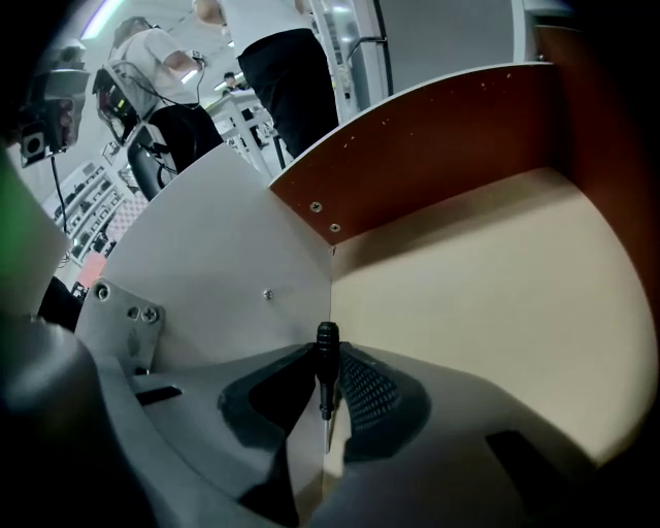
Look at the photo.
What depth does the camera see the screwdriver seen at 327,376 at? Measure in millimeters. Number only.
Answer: 101
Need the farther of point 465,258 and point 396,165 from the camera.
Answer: point 396,165
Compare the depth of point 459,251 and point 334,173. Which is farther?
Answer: point 334,173
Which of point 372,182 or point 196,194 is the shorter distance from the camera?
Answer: point 196,194
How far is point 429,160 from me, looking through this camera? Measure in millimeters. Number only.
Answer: 96
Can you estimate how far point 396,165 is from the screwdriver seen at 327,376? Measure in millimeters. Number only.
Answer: 169
